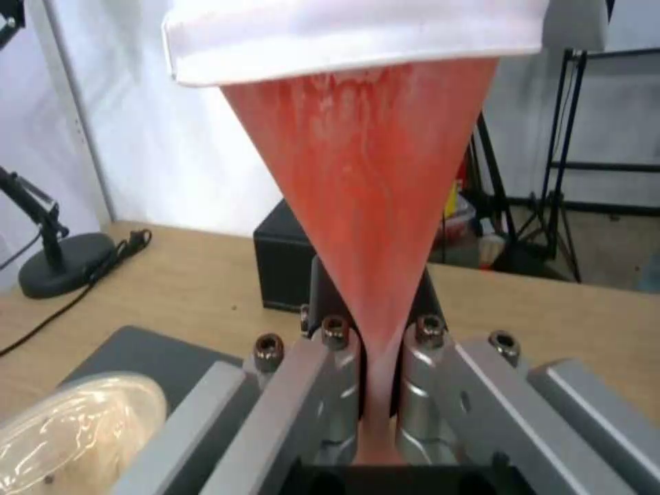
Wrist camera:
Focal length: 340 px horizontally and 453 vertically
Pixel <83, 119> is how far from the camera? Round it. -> 0.70 metres.
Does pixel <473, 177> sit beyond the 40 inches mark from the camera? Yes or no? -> Yes.
